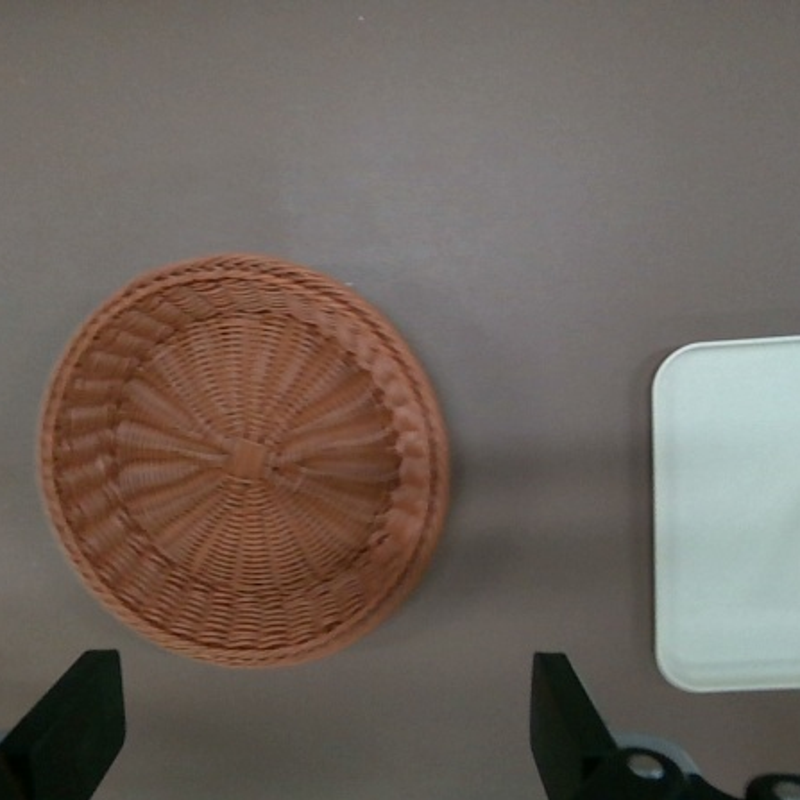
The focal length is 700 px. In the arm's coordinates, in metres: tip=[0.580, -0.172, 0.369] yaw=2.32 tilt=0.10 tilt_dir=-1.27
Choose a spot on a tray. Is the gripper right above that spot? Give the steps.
Tray: at (738, 519)
Where the gripper would land: (405, 453)
Error right in the picture ≈ 0.246 m
Error up in the picture ≈ -0.054 m
Picture right, in the arm's axes = (cos(yaw), sin(yaw)) = (cos(2.32), sin(2.32)) = (-0.681, 0.732)
Picture up, in the arm's axes = (-sin(yaw), cos(yaw)) = (-0.732, -0.681)
Move = error right × picture right + error up × picture up = 0.246 × (-0.681, 0.732) + (-0.054) × (-0.732, -0.681) = (-0.128, 0.217) m
New position = tip + move = (0.580, -0.172) + (-0.128, 0.217) = (0.452, 0.045) m
Distance to move = √((-0.128)² + 0.217²) = 0.252 m
Lined up (within 0.02 m)? 0.252 ≥ 0.02, so no
